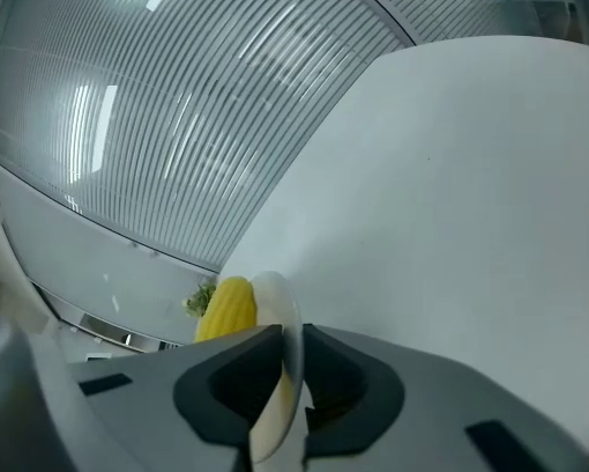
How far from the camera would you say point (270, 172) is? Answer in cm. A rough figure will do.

50 centimeters.

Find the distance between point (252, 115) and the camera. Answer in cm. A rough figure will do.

40 centimeters.

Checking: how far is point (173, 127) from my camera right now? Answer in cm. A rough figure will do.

37 centimeters.

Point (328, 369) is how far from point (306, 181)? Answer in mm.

323 millimeters.

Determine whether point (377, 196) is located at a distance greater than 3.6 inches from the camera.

Yes.

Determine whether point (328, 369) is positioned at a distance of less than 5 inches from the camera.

Yes.

